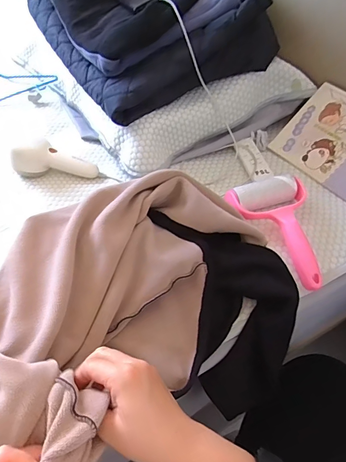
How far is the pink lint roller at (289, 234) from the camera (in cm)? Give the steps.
Opposite edges: (233, 188), (321, 286)
Real size ≈ 20.0 cm
Size in pixels = √((321 − 233)² + (286 − 188)²) = 132 px
Focal length ≈ 350 px
Depth = focal length × real size ÷ size in pixels = 350 × 20.0 ÷ 132 = 53.0 cm
